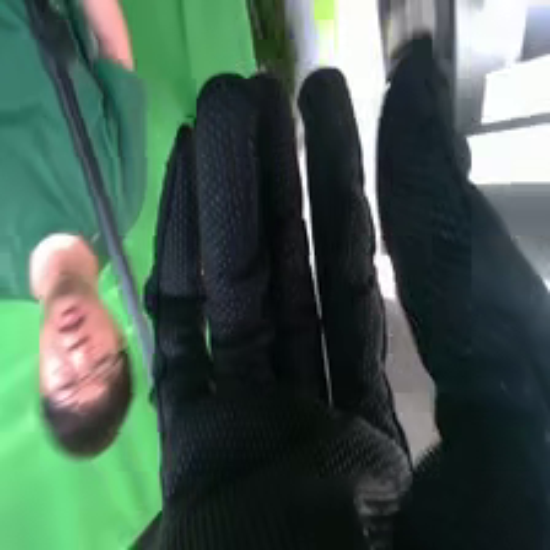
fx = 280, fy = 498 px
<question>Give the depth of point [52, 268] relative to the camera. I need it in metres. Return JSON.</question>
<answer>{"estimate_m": 0.634}</answer>
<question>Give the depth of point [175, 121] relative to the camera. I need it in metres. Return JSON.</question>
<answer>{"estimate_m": 1.196}</answer>
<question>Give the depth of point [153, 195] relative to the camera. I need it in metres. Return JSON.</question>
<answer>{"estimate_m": 1.155}</answer>
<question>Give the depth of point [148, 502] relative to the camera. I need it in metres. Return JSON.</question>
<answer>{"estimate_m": 1.305}</answer>
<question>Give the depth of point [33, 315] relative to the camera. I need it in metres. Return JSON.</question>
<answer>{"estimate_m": 1.043}</answer>
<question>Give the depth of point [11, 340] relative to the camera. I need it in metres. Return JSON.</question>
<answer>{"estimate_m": 1.009}</answer>
